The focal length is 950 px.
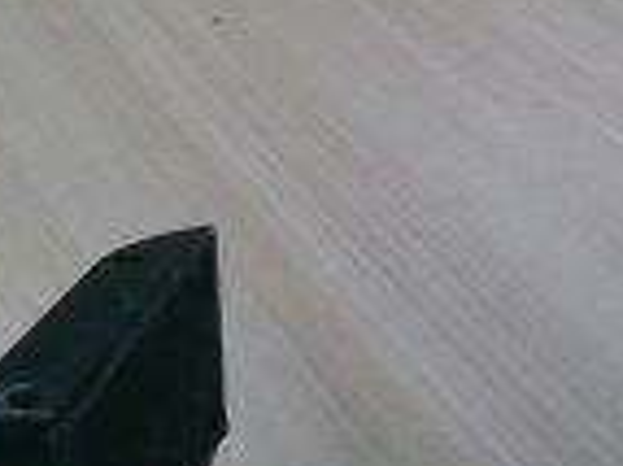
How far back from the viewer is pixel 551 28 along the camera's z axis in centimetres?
19.9

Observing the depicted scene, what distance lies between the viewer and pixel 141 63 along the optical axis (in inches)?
8.34

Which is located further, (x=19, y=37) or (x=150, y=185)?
(x=19, y=37)

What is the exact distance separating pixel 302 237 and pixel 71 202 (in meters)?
0.05

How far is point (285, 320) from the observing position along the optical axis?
0.17 metres

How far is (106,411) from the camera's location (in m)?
0.07

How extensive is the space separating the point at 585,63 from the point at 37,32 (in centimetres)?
12.3

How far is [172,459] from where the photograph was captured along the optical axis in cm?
8.8

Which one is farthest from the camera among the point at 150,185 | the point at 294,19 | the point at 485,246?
the point at 294,19

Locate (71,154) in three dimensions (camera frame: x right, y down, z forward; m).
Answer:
(-0.048, -0.016, 0.199)

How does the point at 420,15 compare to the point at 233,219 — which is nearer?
the point at 233,219

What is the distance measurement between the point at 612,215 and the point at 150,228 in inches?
3.42

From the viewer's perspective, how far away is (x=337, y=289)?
171 mm

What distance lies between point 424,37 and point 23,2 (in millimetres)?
95

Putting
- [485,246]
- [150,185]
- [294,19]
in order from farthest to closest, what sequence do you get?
[294,19] → [150,185] → [485,246]

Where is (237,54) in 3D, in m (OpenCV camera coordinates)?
(-0.015, -0.039, 0.209)

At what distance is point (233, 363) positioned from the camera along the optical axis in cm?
16.6

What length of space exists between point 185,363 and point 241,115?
0.11 metres

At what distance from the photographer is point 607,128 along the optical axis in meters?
0.18

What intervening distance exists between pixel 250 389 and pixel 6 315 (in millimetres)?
49

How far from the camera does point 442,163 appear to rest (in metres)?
0.18

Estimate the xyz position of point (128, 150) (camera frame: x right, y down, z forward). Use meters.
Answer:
(-0.036, -0.017, 0.198)
